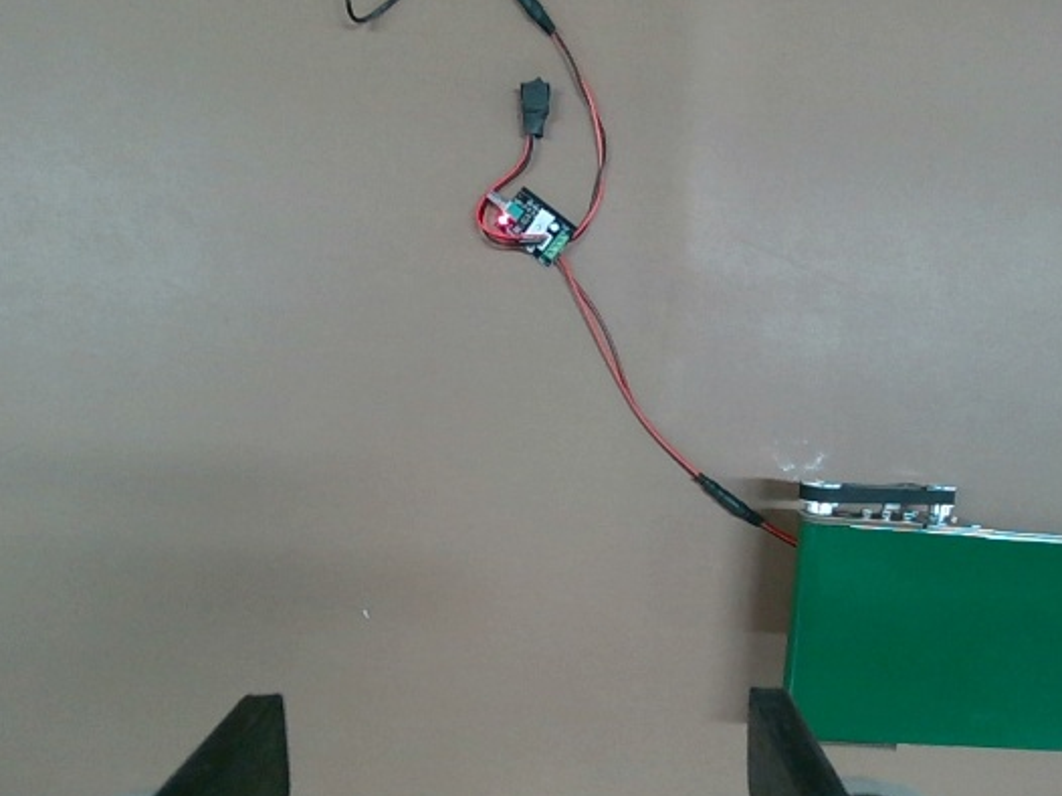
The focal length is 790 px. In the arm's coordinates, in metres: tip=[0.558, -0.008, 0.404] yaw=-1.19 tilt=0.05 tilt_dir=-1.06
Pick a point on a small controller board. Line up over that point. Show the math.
Small controller board: pixel (532, 227)
Where the gripper would land: (531, 452)
Error right in the image ≈ 0.005 m
Error up in the image ≈ 0.162 m
Image right, in the arm's axes = (cos(yaw), sin(yaw)) = (cos(-1.19), sin(-1.19)) = (0.372, -0.928)
Image up, in the arm's axes = (-sin(yaw), cos(yaw)) = (0.928, 0.372)
Move = error right · image right + error up · image up = 0.005 · (0.372, -0.928) + 0.162 · (0.928, 0.372) = (0.152, 0.056) m
New position = tip + move = (0.558, -0.008) + (0.152, 0.056) = (0.710, 0.048) m
Distance to move = √(0.152² + 0.056²) = 0.162 m
Lined up before the move (within 0.02 m)? 0.162 ≥ 0.02, so no
